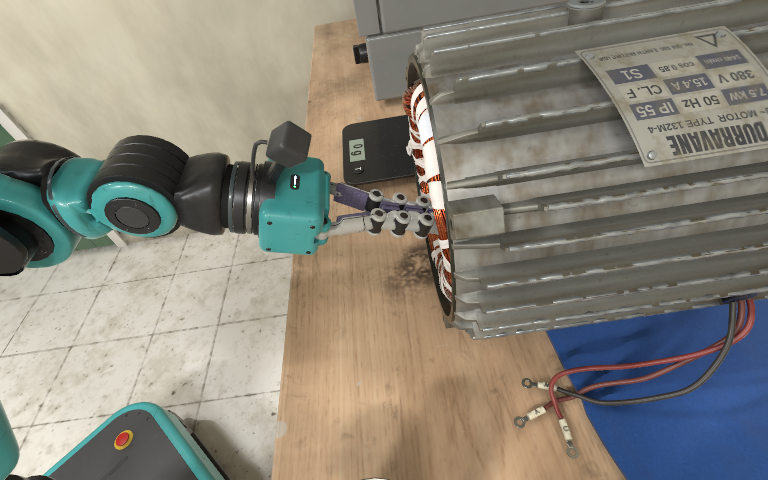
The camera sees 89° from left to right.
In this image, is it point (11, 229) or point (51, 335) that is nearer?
point (11, 229)

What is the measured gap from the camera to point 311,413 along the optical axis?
1.226ft

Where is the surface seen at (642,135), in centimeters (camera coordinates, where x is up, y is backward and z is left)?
(5.9, -21.9, -14.6)

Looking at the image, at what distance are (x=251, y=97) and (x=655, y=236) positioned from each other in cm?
146.2

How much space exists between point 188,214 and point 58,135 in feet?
5.386

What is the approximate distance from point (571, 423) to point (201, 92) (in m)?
1.523

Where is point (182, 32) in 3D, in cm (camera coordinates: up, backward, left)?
(67.5, -126.5, 65.6)

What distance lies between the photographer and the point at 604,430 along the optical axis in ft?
1.073

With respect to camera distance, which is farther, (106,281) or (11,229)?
(106,281)

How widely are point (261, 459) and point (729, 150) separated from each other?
4.333 feet

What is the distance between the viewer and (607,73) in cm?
22.5

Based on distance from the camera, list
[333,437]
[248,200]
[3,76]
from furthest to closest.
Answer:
[3,76] → [333,437] → [248,200]

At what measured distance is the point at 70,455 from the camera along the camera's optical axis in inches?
40.11

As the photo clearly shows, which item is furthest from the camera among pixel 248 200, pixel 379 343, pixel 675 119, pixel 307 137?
pixel 379 343

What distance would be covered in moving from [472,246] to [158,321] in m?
1.678

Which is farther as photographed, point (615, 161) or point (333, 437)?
point (333, 437)

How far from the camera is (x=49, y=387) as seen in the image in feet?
4.716

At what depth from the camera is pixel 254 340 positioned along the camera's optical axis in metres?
1.458

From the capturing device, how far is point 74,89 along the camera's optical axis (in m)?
1.366

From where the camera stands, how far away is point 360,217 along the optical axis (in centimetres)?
34.9

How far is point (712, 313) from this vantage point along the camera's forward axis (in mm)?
385

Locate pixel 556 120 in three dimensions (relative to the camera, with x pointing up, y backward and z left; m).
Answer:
(0.071, -0.231, -0.102)

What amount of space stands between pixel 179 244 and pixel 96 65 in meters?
0.828
